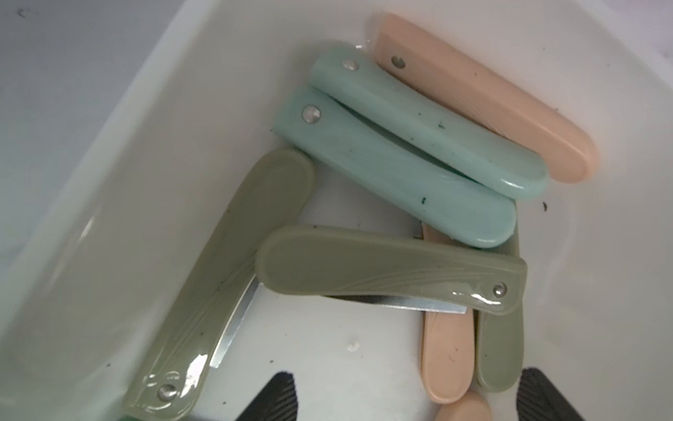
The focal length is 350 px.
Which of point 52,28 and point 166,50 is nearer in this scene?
point 166,50

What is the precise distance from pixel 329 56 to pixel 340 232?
60 millimetres

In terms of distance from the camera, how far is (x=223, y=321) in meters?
0.133

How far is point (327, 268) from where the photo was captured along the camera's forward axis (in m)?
0.126

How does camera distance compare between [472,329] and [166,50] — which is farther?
[472,329]

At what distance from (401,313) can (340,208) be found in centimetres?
4.8

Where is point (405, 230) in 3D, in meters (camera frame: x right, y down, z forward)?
(0.030, 0.008, 0.143)

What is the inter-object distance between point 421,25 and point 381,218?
71mm

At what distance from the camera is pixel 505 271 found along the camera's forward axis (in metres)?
0.128

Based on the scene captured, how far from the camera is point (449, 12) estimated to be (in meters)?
0.113

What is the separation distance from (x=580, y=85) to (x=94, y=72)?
0.553ft

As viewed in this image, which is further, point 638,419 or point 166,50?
point 638,419

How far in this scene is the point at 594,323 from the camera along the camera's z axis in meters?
0.125

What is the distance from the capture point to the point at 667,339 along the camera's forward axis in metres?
0.099

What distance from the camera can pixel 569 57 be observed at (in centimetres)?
9.9

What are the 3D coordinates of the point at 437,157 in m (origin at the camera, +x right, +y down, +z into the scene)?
(0.038, -0.018, 0.125)

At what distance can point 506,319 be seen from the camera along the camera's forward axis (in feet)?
0.457

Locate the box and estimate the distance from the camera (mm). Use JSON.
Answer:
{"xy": [635, 206], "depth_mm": 118}
